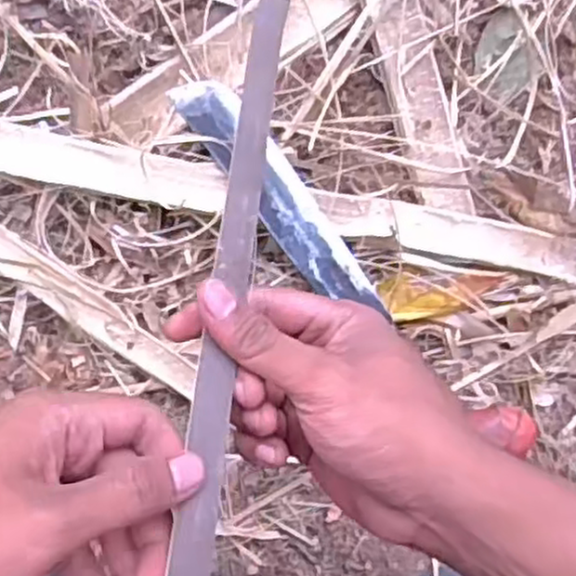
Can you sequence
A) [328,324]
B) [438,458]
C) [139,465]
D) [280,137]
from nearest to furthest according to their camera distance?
[139,465], [438,458], [328,324], [280,137]

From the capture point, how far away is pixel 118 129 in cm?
51.1

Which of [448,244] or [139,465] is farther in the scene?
[448,244]

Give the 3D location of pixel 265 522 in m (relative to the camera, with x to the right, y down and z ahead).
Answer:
(-0.017, 0.171, 0.538)

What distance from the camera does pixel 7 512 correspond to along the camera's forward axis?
0.22 metres

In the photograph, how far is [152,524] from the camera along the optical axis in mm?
280

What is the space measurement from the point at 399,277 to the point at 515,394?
0.13 metres

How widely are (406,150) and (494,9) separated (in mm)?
118

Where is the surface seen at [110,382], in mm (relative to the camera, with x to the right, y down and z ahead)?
(-127, 67, 523)

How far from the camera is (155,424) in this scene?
0.29 meters

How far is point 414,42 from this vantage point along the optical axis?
1.748 feet

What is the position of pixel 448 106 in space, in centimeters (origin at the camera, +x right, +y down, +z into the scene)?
(11.4, -13.0, 54.7)

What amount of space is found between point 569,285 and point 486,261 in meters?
0.07

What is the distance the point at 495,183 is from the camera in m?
0.56

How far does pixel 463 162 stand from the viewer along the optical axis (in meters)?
0.55

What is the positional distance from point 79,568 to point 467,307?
0.35 m

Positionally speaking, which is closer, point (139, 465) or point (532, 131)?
point (139, 465)

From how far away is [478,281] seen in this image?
0.56 meters

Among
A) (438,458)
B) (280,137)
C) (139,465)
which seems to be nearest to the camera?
(139,465)

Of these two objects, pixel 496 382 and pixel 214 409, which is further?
pixel 496 382

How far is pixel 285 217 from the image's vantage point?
0.51 metres

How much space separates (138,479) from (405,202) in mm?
354

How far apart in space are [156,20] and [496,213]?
281 mm
